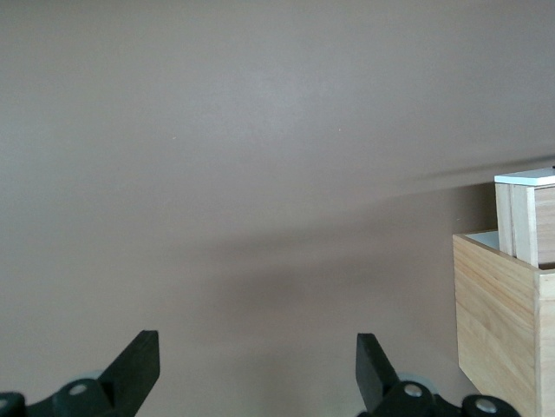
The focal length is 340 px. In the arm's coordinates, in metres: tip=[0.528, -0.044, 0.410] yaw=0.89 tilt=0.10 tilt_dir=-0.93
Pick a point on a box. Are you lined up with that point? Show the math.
Box: pixel (506, 295)
Spot straight below the gripper: (280, 203)
Gap right in the picture ≈ 0.303 m
Gap up in the picture ≈ -0.107 m
Picture right, in the arm's axes = (cos(yaw), sin(yaw)) = (cos(0.89), sin(0.89)) = (0.629, 0.777)
Picture up, in the arm's axes = (-sin(yaw), cos(yaw)) = (-0.777, 0.629)
Move = gap right · picture right + gap up · picture up = 0.303 · (0.629, 0.777) + (-0.107) · (-0.777, 0.629) = (0.274, 0.168) m
New position = tip + move = (0.528, -0.044) + (0.274, 0.168) = (0.802, 0.124) m
Distance to move = √(0.274² + 0.168²) = 0.321 m
Lined up (within 0.02 m)? 0.321 ≥ 0.02, so no
